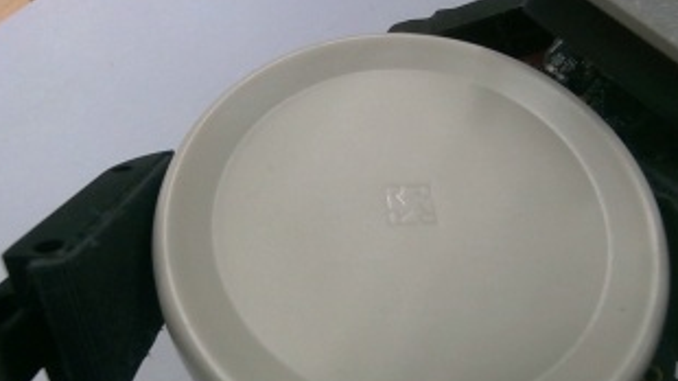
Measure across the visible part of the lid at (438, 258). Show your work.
Real size ≈ 8.1 cm
Opposite edges: (156, 258), (663, 258)
Size in pixels = 663 - 156 = 507 px
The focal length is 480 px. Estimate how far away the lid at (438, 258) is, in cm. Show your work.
Depth = focal length * real size / size in pixels = 480 * 8.1 / 507 = 7.7 cm
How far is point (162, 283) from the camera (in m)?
0.072
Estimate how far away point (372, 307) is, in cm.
7.3
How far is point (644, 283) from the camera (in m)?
0.075
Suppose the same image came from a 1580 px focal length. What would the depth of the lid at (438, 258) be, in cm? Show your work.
Depth = focal length * real size / size in pixels = 1580 * 8.1 / 507 = 25.2 cm
